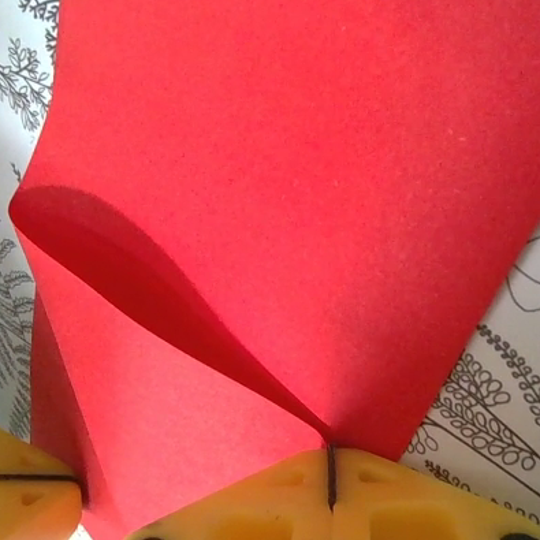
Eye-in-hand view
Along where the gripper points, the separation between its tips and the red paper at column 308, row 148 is 0.8 cm.
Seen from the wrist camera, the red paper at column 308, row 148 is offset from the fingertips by 0.4 cm to the left.
